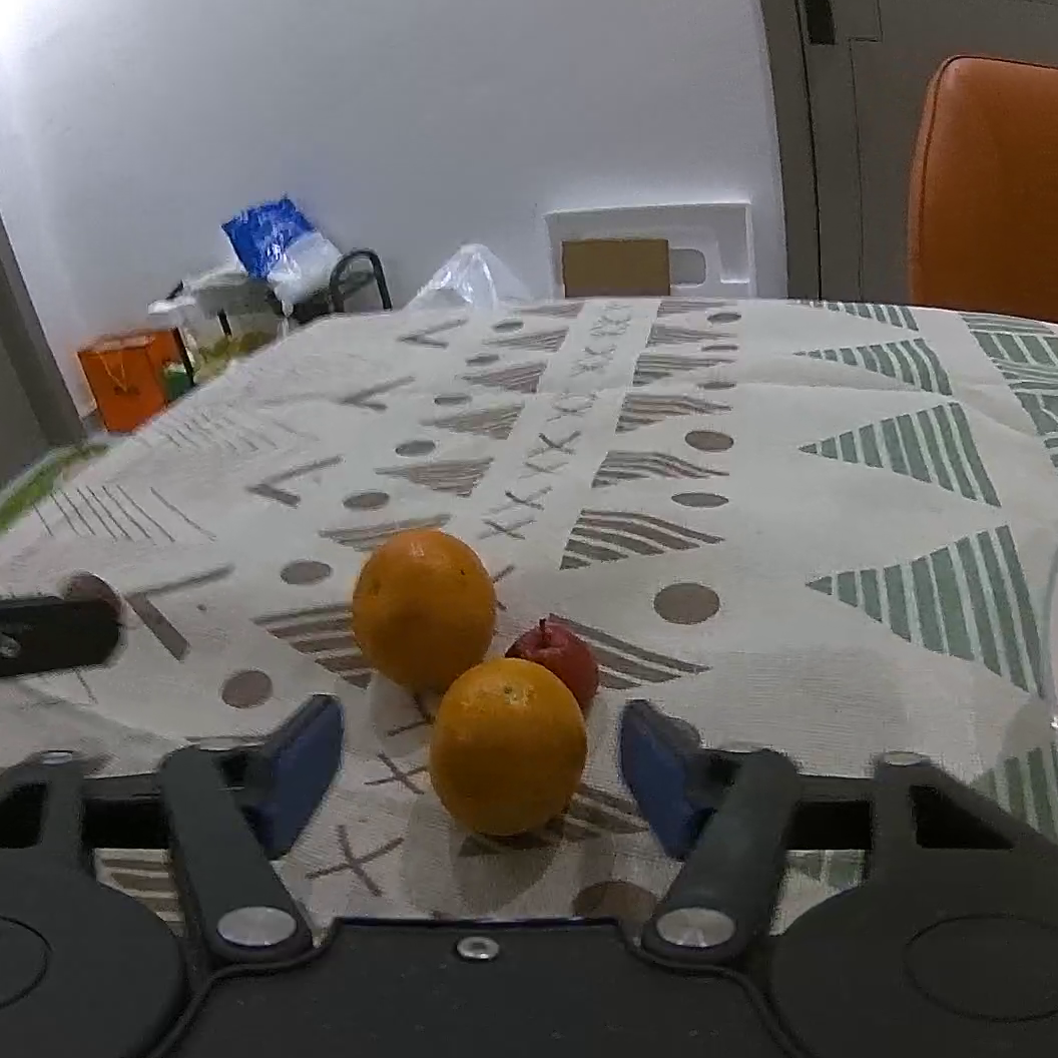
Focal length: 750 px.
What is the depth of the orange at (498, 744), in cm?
16.1
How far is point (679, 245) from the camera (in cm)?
150.9
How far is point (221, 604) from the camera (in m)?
0.252
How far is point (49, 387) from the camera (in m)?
2.419
